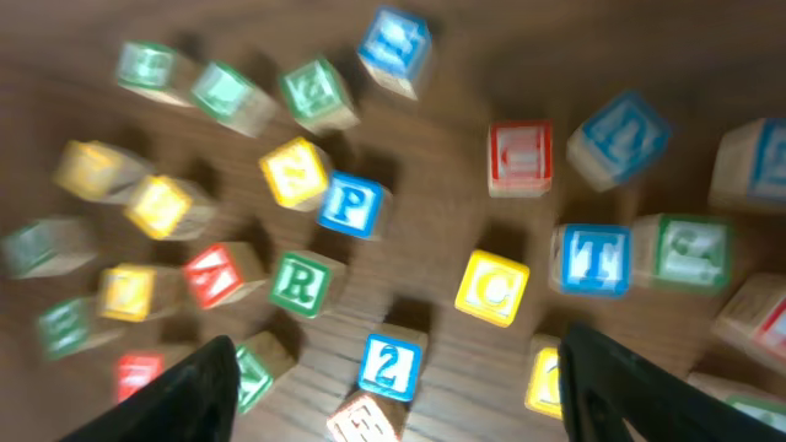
Input: From the camera's perspective, does the hand sit right or left of the yellow block seen at 292,167?
Output: right
Input: To avoid the cube seen at 618,141, does the gripper go right or left?
Output: left
Input: I need the gripper to get closer to the cube seen at 618,141. In the image, should it go down or up?
Output: up
Input: Does a 7 centimetres forward stroke of the gripper carry the fingertips past the yellow block seen at 292,167? True or false?
Output: false
